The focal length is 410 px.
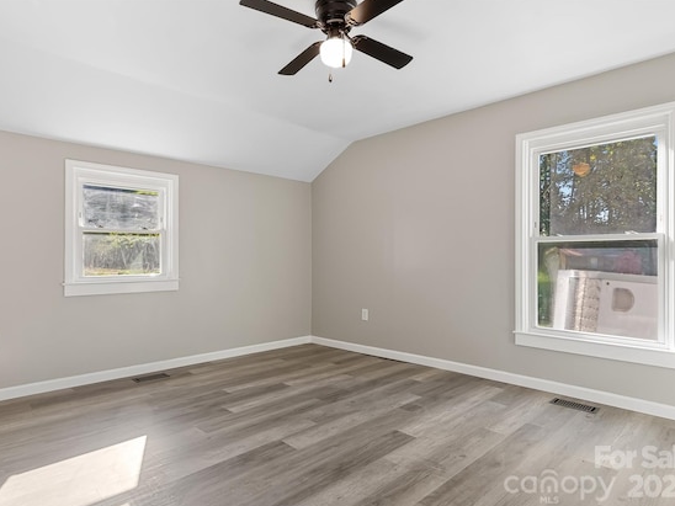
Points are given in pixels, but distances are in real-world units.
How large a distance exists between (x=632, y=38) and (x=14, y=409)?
199 inches

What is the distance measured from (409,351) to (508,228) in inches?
64.8

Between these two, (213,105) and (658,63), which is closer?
(658,63)

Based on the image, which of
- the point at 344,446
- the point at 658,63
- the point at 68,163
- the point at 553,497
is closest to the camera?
the point at 553,497

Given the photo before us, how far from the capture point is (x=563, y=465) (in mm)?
2239

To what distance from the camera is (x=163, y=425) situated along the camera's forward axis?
271cm

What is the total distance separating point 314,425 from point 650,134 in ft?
10.6

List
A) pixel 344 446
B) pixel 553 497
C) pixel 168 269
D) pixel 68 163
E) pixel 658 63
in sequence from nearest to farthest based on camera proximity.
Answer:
pixel 553 497, pixel 344 446, pixel 658 63, pixel 68 163, pixel 168 269

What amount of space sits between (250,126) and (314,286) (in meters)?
2.28

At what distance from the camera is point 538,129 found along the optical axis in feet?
11.5

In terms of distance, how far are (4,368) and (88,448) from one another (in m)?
1.45

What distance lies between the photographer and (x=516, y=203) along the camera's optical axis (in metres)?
3.62

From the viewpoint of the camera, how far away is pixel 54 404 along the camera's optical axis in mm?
3073

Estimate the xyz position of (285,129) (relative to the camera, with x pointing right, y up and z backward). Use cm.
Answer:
(-56, 132, -435)

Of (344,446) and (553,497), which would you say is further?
(344,446)

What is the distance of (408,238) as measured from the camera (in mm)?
4432

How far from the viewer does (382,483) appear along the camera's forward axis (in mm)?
2042

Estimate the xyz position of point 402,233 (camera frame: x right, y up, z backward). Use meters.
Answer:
(0.71, 0.22, -4.49)

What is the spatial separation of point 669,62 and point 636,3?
2.83 ft

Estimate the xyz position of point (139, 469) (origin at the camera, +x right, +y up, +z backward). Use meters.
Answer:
(-1.06, -1.16, -2.14)

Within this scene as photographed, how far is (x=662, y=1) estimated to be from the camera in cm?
234

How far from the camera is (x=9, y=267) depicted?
10.6 feet

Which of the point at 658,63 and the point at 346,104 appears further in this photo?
the point at 346,104
